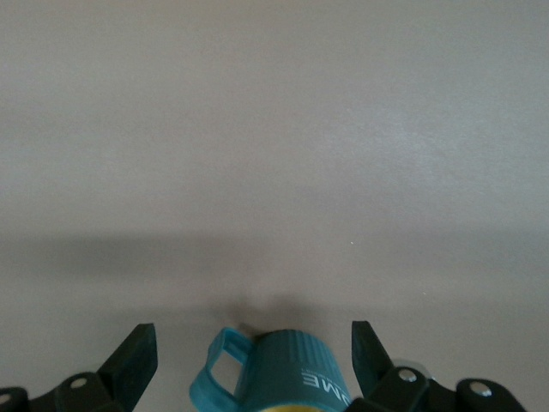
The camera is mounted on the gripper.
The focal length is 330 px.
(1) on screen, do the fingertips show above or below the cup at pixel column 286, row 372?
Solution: Above
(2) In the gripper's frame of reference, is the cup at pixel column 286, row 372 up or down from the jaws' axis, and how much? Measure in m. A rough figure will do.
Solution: 0.04 metres down
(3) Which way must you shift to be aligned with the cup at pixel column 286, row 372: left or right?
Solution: Right
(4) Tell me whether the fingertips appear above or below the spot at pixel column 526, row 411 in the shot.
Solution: Above
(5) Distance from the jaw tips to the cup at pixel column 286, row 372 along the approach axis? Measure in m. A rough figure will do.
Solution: ~0.02 metres
